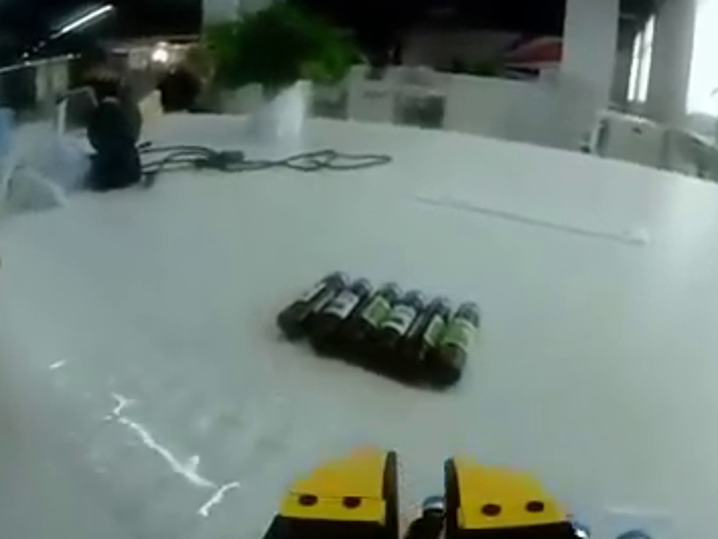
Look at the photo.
Given point (684, 537) and point (262, 112), the farther one from the lens is point (262, 112).
Of point (611, 333) and the white pot at pixel (286, 116), the camera is farther from the white pot at pixel (286, 116).
Between point (648, 529) and point (205, 150), the greater distance from the camera belongs to point (205, 150).
Taking depth into account, point (108, 5) and the white pot at pixel (286, 116) are 6.069 m apart.
The camera sees point (108, 5) at a depth of 4.508 m.
